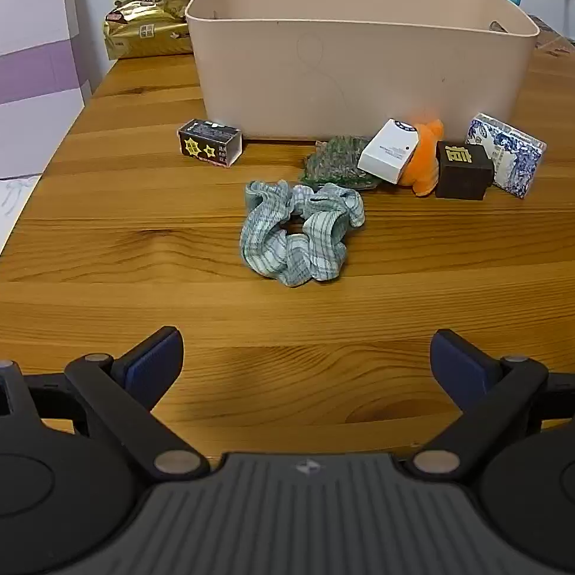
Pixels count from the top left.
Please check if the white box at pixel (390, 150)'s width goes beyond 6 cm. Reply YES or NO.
NO.
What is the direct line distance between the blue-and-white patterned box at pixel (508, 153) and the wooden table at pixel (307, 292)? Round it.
19 cm.
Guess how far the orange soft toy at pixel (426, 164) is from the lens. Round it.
31 cm.
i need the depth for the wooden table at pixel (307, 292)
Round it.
26 cm.
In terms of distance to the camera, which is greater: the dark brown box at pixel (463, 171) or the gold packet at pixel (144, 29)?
The gold packet.
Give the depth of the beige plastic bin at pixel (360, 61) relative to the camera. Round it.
30 cm.
